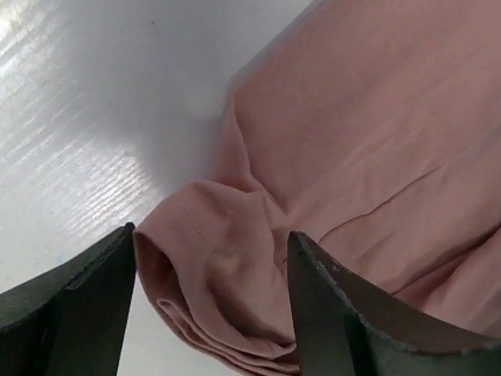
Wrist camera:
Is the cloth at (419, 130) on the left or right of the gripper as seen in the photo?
right
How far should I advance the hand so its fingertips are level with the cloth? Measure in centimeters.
6.5
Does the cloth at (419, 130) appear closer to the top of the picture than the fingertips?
yes
